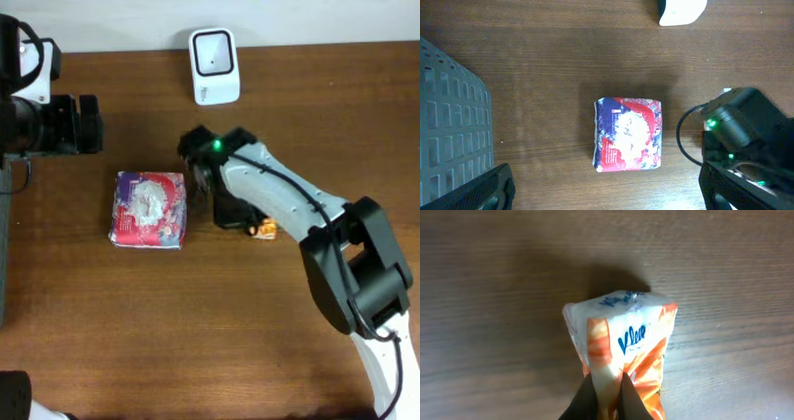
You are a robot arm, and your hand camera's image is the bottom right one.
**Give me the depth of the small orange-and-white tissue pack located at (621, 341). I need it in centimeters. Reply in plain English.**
About 7.0 cm from the camera.

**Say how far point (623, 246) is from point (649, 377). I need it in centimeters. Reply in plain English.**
Straight line: 6.4 cm.

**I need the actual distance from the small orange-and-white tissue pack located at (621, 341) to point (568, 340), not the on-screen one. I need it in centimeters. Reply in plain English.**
4.0 cm or so.

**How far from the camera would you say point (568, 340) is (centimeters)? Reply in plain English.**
It's roughly 10.1 cm from the lens.

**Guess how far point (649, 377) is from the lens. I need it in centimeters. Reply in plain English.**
Close to 8.9 cm.

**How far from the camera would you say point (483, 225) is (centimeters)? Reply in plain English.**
Looks like 7.4 cm.

